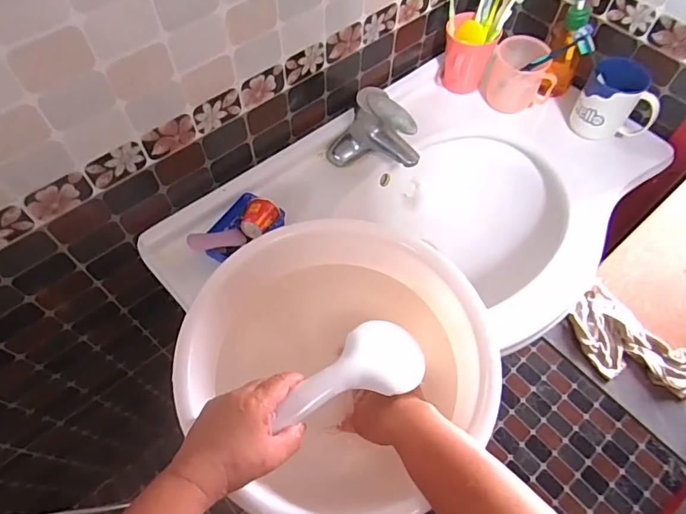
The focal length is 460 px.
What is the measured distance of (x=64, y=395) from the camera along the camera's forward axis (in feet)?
2.714

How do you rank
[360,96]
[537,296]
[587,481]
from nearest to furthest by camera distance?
[537,296] → [360,96] → [587,481]

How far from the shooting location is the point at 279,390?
416 millimetres

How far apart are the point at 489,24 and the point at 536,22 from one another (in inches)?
5.87

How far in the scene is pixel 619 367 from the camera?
4.420 ft

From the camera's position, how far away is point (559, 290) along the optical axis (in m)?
0.649

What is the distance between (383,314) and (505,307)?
0.554 feet

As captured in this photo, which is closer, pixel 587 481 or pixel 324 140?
pixel 324 140

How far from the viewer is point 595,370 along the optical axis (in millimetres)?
1348

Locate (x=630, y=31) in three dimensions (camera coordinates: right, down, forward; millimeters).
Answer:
(465, -363, 760)

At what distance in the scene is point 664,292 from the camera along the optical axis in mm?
1500

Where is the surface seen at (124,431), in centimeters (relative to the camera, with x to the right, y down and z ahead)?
(-51.6, 41.4, 105.8)

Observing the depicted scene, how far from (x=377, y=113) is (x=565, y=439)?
41.69 inches

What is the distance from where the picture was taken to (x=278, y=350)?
57.4 centimetres

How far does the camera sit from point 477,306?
0.499m

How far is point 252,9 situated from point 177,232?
311 mm

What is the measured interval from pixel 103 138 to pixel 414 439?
479 mm

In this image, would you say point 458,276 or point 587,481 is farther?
point 587,481

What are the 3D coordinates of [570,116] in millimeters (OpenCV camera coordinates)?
(396, -243, 808)

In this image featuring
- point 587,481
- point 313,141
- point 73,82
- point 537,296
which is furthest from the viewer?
point 587,481

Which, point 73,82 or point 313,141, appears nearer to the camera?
point 73,82

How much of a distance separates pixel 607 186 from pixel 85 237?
2.587 ft

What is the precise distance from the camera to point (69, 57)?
455 millimetres
